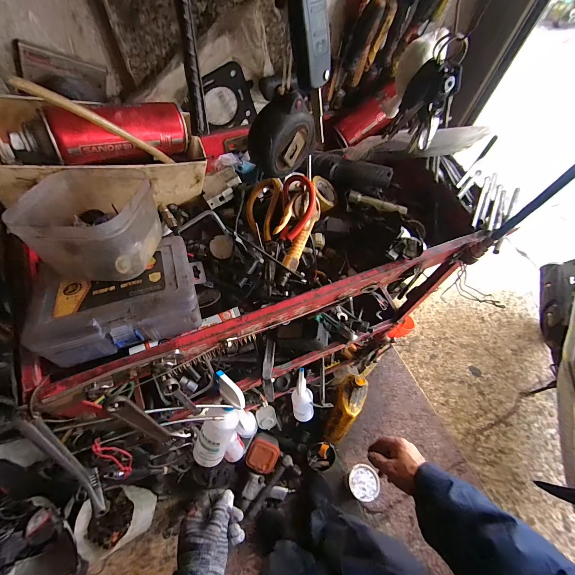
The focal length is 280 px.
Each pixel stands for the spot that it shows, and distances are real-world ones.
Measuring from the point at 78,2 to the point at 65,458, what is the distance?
55.8 centimetres

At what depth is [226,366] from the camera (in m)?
0.681

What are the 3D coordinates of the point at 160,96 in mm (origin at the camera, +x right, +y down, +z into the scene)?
(-178, -268, 399)

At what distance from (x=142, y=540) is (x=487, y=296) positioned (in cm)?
212.1

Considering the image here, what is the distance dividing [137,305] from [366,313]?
61.6 centimetres

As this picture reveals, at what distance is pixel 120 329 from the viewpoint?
30.0 centimetres

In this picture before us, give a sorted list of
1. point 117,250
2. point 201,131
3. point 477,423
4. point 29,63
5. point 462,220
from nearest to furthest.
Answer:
1. point 201,131
2. point 117,250
3. point 29,63
4. point 462,220
5. point 477,423

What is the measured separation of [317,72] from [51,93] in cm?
24.8

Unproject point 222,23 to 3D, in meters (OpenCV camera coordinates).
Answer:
(-0.085, -0.342, 0.369)

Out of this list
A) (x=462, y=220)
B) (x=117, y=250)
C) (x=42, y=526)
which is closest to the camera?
(x=117, y=250)

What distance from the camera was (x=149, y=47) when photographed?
0.372 m

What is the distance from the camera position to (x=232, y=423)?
615 mm

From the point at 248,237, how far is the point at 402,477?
46.2cm

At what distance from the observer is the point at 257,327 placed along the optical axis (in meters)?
0.377

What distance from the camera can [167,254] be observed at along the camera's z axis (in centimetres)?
34.6

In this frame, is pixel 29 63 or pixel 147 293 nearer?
pixel 147 293

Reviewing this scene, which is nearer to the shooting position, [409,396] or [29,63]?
[29,63]

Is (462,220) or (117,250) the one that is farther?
(462,220)

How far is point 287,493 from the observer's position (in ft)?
3.780

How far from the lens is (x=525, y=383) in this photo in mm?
1554

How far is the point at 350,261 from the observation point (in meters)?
0.462

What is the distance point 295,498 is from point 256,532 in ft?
0.600

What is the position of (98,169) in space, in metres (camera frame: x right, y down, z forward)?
(-0.222, -0.139, 0.336)
